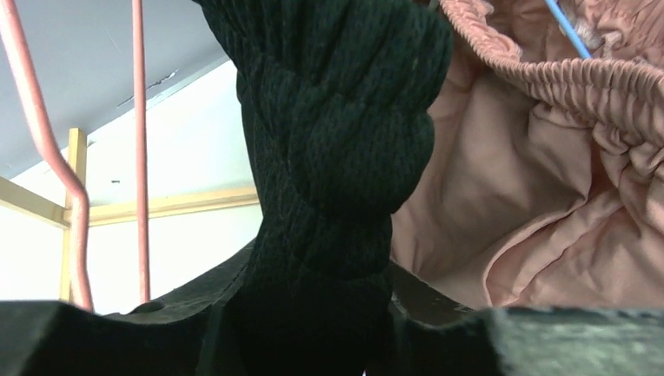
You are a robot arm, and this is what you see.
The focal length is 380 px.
Estimate the distance between the camera and the point at (357,374).
Answer:
In this image, the depth of the point at (357,374) is roughly 9.8 centimeters.
Depth-wise, the point at (18,199) or the point at (436,207): which comes first?
Answer:
Comparing how far the point at (18,199) and the point at (436,207) are from the camera, the nearer is the point at (436,207).
Verify: the point at (363,361) has smaller depth from the camera than the point at (101,246). Write 1 for yes and 0 for no.
Answer:
1
Does the point at (568,287) lie farther from the camera than the point at (102,133)? Write 1 for yes and 0 for no.
Answer:
0
